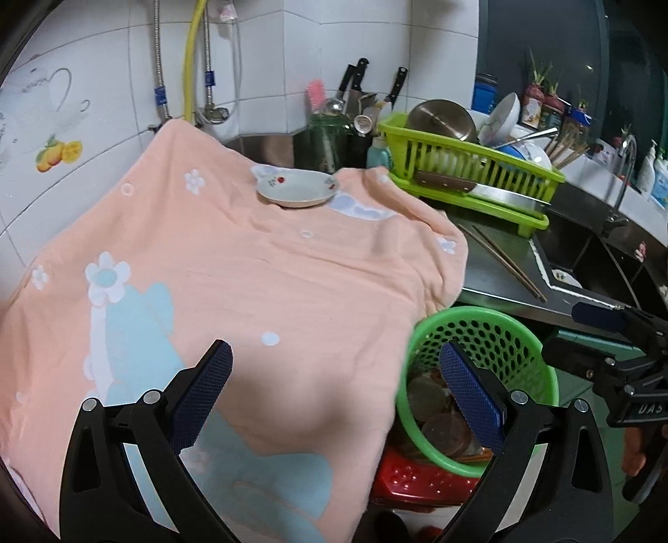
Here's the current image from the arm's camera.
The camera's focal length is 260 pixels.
Query: Would the surface at x=193, y=143 be farther from the viewpoint than the surface at x=353, y=317?
Result: yes
Query: What distance separates the surface at x=376, y=483 from the surface at x=324, y=211? [m]
Result: 0.573 m
Query: If I'm looking through this camera, how far away is the surface at x=339, y=341? [m]
Result: 0.294 m
Query: What's the length of the vector from the surface at x=353, y=317 to the surface at x=193, y=143? [m]
Result: 0.440 m
Query: What distance is the surface at x=324, y=211 from the camera at? [m]
Result: 0.518 m
Query: Please report the distance between the lens and the surface at x=376, y=483. [m]
Result: 0.377 m
Query: how far apart the surface at x=339, y=341 and the surface at x=456, y=308
[m]
Result: 0.207 m
Query: At what distance from the camera does the surface at x=358, y=263 appear? [m]
Result: 0.377 m
